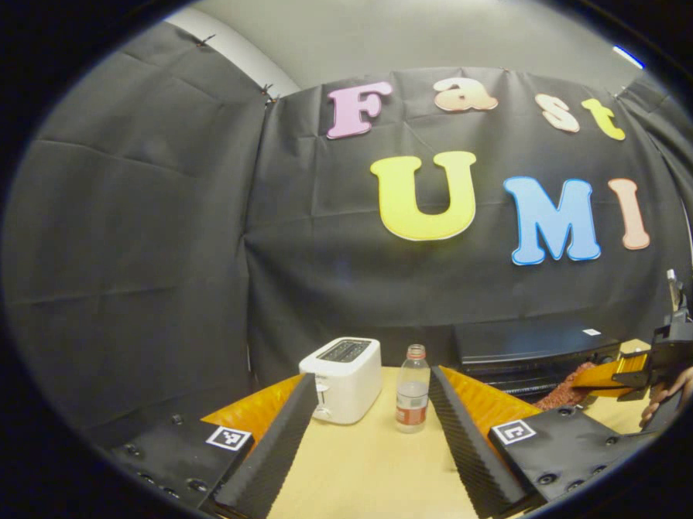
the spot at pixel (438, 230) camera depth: 723 mm
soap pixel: Soap not found
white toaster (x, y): (342, 369)
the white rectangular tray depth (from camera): Not in view
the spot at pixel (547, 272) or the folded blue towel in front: Folded blue towel not visible
